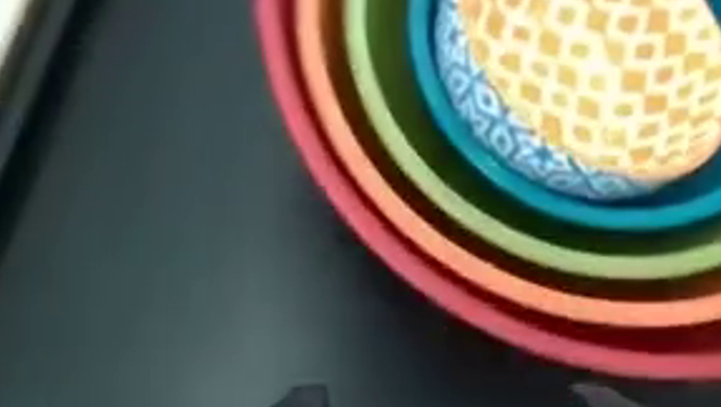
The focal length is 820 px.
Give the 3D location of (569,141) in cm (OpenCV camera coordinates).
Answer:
(6.9, -2.0, 27.3)

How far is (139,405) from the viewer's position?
307 mm

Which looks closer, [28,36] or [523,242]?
[523,242]

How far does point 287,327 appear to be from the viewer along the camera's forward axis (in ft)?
1.044

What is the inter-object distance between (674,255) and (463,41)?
9.8 cm

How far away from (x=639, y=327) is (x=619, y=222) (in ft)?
0.132

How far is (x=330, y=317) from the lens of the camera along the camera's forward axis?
321 millimetres

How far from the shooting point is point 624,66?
0.917 ft

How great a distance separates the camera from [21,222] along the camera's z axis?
1.058 ft

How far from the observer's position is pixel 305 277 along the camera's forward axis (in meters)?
0.324

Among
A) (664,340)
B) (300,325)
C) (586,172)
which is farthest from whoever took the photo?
(300,325)

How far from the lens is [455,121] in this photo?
0.274 meters

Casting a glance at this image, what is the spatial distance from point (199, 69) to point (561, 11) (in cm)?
14.9

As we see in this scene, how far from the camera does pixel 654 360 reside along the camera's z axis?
8.88 inches

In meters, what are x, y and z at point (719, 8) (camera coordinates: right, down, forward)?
(0.133, -0.071, 0.305)

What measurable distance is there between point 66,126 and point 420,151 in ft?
0.521

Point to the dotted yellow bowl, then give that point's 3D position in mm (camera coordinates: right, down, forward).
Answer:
(586, 36), at (77, -56, 282)

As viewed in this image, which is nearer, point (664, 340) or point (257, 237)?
point (664, 340)
